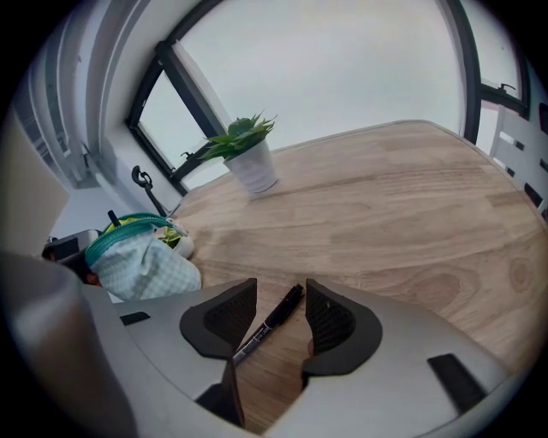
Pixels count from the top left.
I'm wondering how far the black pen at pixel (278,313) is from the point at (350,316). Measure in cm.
7.2 centimetres
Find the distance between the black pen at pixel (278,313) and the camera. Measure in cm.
10.3 centimetres
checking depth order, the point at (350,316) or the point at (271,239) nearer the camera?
The point at (350,316)
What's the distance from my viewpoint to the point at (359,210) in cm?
15.2 centimetres
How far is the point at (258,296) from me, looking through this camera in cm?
13.3 centimetres
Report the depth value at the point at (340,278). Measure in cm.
11.1 centimetres
